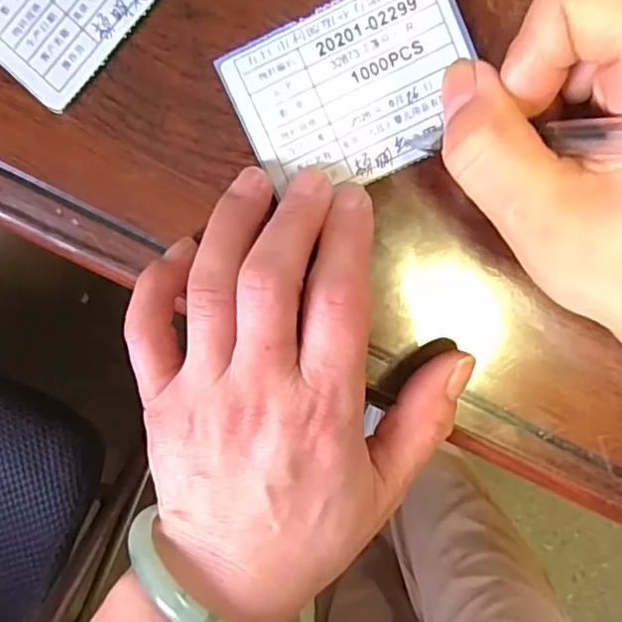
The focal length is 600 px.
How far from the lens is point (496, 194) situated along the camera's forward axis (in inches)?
6.62

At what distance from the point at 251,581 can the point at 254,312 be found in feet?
0.303

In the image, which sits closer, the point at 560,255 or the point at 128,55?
the point at 560,255

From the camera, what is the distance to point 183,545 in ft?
0.689

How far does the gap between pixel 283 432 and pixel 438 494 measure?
613mm

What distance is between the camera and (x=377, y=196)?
22.1 cm

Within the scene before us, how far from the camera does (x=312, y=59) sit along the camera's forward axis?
0.208m

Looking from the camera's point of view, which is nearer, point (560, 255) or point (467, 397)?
point (560, 255)

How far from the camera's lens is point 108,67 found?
21.0cm

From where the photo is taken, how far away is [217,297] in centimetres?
19.2

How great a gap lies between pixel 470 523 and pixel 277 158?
610 mm

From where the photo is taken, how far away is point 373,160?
0.710 feet

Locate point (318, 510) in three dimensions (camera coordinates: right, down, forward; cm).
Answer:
(0.2, 6.6, 20.1)

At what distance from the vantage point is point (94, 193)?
0.217m

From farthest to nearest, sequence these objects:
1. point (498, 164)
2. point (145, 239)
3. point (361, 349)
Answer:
point (145, 239) > point (361, 349) > point (498, 164)

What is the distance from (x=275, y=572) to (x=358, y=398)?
0.215ft

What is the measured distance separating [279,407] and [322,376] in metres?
0.017

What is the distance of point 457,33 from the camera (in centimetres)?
20.9

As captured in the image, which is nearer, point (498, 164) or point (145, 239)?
point (498, 164)

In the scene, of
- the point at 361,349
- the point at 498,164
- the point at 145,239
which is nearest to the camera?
the point at 498,164

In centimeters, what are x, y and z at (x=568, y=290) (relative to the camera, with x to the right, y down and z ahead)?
(7.5, -0.6, 17.9)

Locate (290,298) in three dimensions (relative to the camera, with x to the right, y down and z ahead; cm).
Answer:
(-0.7, -0.4, 18.8)

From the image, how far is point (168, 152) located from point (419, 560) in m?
0.660
